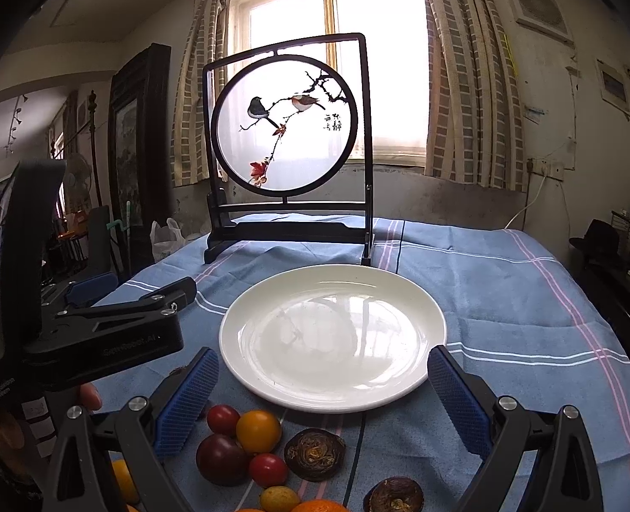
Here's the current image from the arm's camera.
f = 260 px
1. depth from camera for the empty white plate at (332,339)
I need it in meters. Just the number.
0.288
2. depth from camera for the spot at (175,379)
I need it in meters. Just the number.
0.081
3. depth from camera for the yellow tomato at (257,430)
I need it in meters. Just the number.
0.159
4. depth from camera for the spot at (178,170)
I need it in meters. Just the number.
1.105
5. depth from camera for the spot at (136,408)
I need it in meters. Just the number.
0.058
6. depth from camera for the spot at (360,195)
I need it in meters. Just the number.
1.153
